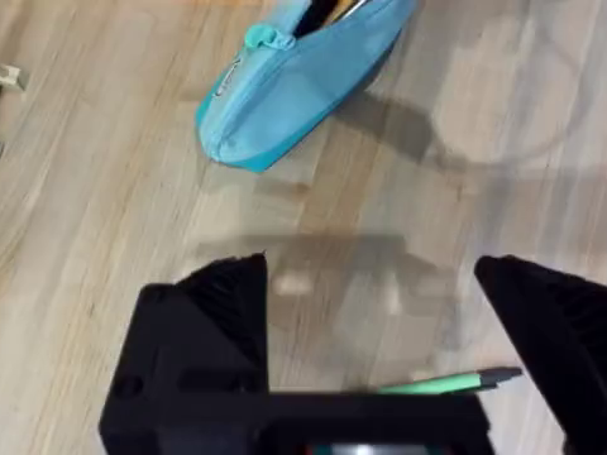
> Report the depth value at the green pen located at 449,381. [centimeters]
36.8
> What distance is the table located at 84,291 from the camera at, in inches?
15.0
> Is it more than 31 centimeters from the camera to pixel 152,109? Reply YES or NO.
YES.
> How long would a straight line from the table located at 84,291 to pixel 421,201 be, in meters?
0.296
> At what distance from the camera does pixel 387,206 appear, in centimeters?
39.4
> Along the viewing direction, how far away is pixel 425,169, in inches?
15.7
